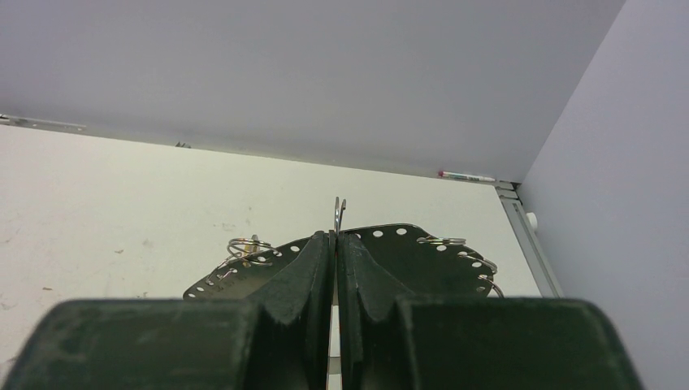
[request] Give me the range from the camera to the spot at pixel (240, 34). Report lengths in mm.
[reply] approx. 618 millimeters
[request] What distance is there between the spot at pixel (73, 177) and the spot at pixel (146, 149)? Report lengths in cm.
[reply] approx. 14 centimeters
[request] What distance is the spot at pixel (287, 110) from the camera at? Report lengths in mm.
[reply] approx. 716 millimeters
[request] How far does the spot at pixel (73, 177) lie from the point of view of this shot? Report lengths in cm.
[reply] approx. 63 centimeters
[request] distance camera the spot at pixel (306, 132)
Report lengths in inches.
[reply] approx. 29 inches
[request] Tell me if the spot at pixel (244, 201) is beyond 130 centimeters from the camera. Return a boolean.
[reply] false
